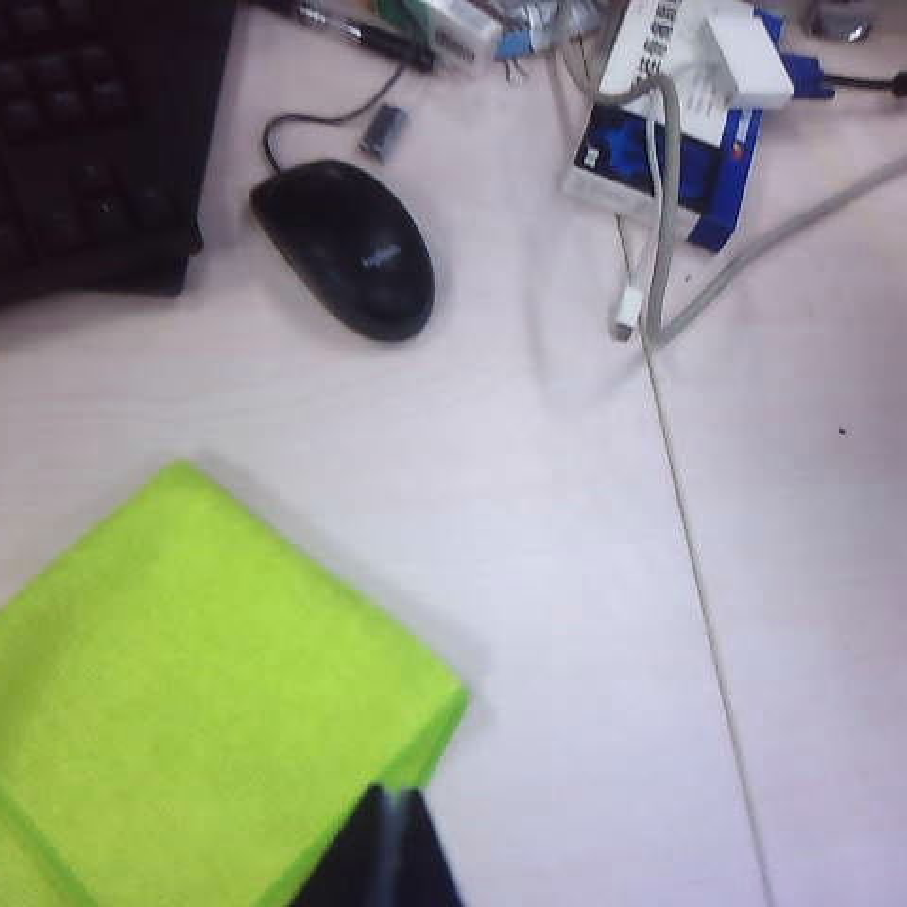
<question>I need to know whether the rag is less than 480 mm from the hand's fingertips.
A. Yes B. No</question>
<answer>A. Yes</answer>
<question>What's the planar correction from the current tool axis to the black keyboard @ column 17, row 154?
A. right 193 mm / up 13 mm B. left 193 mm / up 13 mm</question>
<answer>B. left 193 mm / up 13 mm</answer>
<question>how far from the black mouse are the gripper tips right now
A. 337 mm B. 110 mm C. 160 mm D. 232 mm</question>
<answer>A. 337 mm</answer>
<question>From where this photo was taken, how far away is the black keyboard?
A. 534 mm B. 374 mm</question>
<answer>B. 374 mm</answer>
